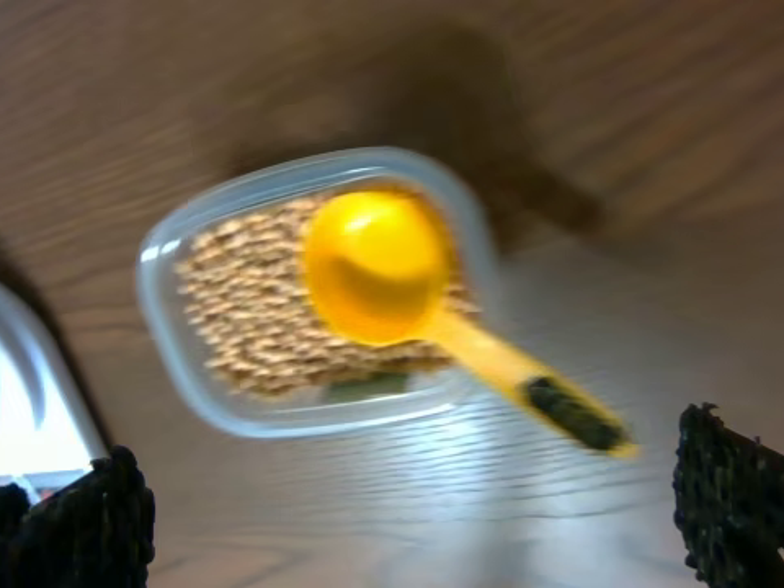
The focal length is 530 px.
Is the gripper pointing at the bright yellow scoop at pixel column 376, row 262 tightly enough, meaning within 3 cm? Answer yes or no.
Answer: yes
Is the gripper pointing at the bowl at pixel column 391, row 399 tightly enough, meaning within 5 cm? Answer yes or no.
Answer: no
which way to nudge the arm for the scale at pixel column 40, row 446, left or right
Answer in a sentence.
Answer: The scale at pixel column 40, row 446 is positioned to the gripper's left.
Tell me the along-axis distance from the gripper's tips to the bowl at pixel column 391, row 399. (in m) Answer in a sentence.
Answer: Counting only the direction the gripper points, the bowl at pixel column 391, row 399 is ahead of the jaw tips by 0.129 m.
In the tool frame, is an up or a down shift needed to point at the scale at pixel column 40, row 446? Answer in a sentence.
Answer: In gripper coordinates, the vertical direction toward the scale at pixel column 40, row 446 is down.
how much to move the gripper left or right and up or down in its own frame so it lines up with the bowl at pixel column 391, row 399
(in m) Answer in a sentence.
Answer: The sideways and vertical offset from the gripper's axis to the bowl at pixel column 391, row 399 is 0.001 m left and 0.075 m down.
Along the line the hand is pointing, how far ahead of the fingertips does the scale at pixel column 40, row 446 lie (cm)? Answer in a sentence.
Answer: Measured along the approach axis, the fingertips are short of the scale at pixel column 40, row 446 by 22.3 cm.
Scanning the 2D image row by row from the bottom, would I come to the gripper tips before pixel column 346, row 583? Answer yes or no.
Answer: No.
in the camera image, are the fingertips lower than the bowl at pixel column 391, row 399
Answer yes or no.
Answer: Yes.
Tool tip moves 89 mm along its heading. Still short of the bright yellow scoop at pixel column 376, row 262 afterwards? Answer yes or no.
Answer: yes
